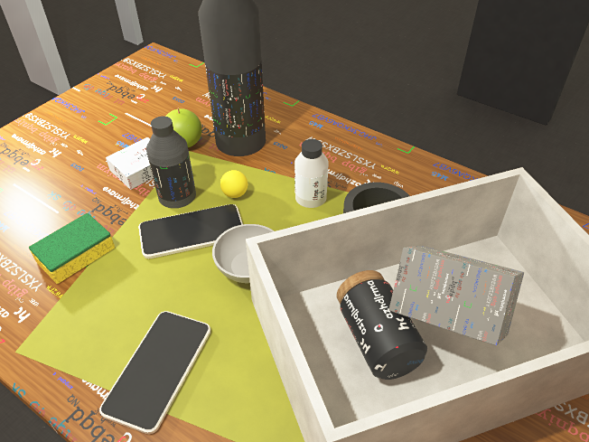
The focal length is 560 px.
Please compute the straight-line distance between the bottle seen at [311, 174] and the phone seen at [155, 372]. Approximately 0.351m.
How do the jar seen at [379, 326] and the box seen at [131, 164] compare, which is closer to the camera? The jar is nearer the lens.
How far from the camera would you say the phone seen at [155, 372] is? Maybe 0.662m.
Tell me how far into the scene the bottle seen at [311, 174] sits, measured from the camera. About 0.823m from the camera.
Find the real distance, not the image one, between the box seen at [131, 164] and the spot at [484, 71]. They're about 2.046m apart.
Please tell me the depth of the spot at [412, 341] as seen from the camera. Roughly 0.618m from the viewpoint.
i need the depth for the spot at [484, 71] Somewhere near 2.527m.
